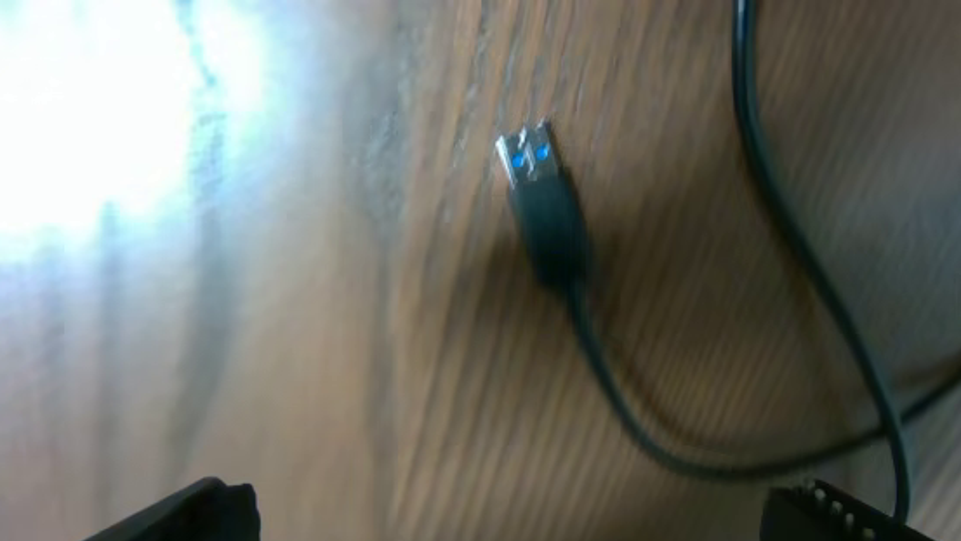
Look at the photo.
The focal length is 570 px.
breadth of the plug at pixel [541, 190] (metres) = 0.016
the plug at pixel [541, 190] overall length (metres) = 0.044
